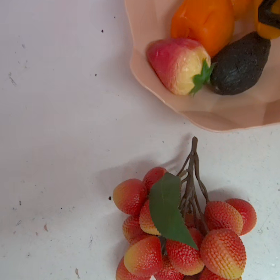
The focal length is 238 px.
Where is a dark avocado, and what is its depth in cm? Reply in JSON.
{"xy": [239, 63], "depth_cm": 26.1}
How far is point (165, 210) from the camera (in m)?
0.211
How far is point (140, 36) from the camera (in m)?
0.281
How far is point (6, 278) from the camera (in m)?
0.283
